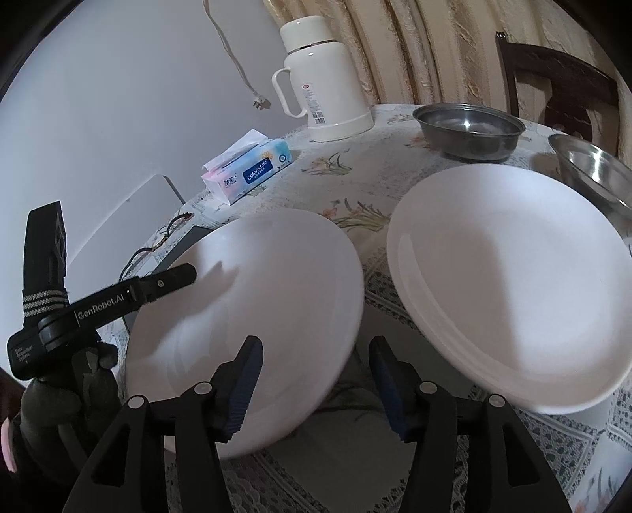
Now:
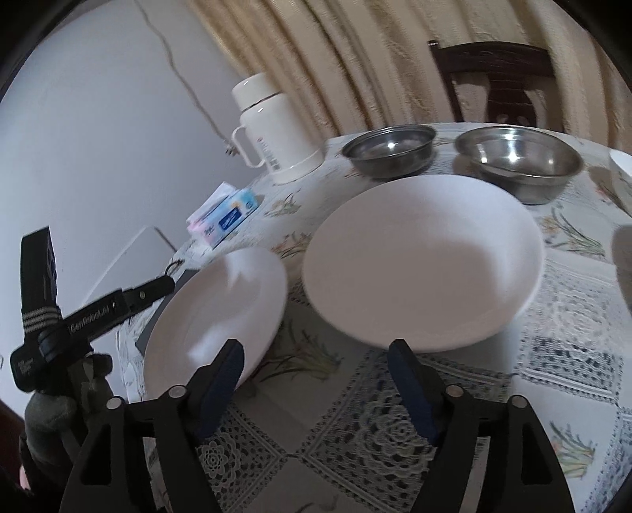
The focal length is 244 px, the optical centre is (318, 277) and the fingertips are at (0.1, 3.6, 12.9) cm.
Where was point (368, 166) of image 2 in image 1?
[446, 138]
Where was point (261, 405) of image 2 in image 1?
[302, 452]
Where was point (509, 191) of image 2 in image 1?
[604, 215]
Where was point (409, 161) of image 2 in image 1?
[494, 146]
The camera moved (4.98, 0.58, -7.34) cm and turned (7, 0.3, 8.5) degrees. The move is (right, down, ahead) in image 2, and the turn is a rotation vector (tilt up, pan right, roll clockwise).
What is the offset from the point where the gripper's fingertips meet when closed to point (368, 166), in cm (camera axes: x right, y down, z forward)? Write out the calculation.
In image 1: (446, 138)
Lens distortion: too large to triangulate
Estimated depth ≈ 28.7 cm
Right of the camera ≈ 6.6 cm
Down from the camera ≈ -14.4 cm
From the fingertips = (right, down, depth) - fingertips = (6.6, -14.4, 28.7) - (0.1, 3.6, 12.9) = (6.5, -18.0, 15.8) cm
Between the fingers? no
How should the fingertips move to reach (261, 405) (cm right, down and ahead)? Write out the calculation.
In image 1: (302, 452)
Lens distortion: too large to triangulate
Estimated depth ≈ 16.5 cm
Right of the camera ≈ -4.3 cm
Down from the camera ≈ 9.8 cm
From the fingertips = (right, down, depth) - fingertips = (-4.3, 9.8, 16.5) - (0.1, 3.6, 12.9) = (-4.4, 6.2, 3.6) cm
Between the fingers? no
